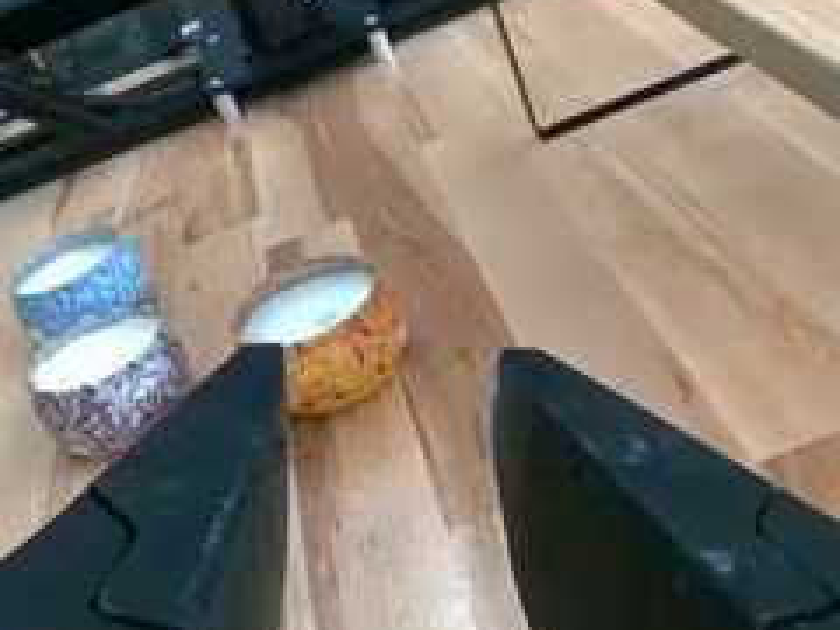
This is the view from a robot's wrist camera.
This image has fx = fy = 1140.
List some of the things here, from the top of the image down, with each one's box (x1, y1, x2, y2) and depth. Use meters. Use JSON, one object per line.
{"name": "blue patterned candle tin", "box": [10, 228, 144, 343], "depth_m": 0.521}
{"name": "orange patterned candle tin", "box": [234, 256, 406, 416], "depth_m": 0.400}
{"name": "purple patterned candle tin", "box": [28, 312, 189, 455], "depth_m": 0.430}

